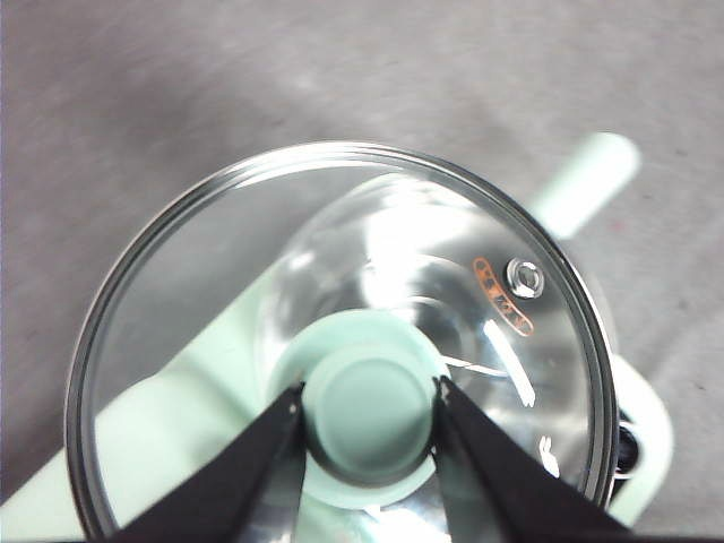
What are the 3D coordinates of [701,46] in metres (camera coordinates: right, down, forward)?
(0.287, -0.195, 0.444)

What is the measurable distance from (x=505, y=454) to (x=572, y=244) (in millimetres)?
342

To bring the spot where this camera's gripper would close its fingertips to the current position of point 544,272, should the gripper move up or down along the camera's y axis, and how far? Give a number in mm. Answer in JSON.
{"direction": "up", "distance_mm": 30}

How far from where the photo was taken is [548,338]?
0.18m

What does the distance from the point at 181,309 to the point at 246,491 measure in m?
0.29

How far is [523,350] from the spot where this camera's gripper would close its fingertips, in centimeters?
8.5

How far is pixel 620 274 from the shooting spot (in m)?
0.40

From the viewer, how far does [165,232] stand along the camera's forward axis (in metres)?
0.16

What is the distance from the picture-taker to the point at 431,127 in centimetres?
40.1

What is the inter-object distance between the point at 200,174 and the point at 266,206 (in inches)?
2.02

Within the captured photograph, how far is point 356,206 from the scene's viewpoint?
193mm

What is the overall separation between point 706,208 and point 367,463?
1.384 ft

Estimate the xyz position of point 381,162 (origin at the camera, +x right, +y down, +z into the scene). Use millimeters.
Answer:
(4, -39, 180)

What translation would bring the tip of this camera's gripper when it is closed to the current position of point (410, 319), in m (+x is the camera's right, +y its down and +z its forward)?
(0.014, -0.012, 0.069)

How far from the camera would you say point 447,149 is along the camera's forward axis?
0.40 metres

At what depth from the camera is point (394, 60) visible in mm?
408

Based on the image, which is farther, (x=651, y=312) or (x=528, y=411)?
(x=651, y=312)

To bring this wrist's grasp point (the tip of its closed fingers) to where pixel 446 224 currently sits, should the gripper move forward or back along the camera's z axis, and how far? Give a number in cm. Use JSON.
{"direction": "forward", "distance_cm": 6.7}

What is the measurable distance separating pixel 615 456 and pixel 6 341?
0.36 m

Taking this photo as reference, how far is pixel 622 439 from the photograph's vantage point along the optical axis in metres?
0.30

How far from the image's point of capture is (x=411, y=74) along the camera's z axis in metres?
0.41

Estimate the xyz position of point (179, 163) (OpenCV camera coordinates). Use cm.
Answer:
(-13.7, -7.8, 37.0)

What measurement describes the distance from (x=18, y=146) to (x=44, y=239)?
0.234 feet

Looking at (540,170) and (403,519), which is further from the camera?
(540,170)

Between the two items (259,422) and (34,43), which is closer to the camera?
(259,422)

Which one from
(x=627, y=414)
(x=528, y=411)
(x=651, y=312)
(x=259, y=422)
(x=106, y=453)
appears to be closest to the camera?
(x=259, y=422)

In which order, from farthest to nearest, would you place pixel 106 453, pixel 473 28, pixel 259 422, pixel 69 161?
pixel 473 28, pixel 69 161, pixel 106 453, pixel 259 422
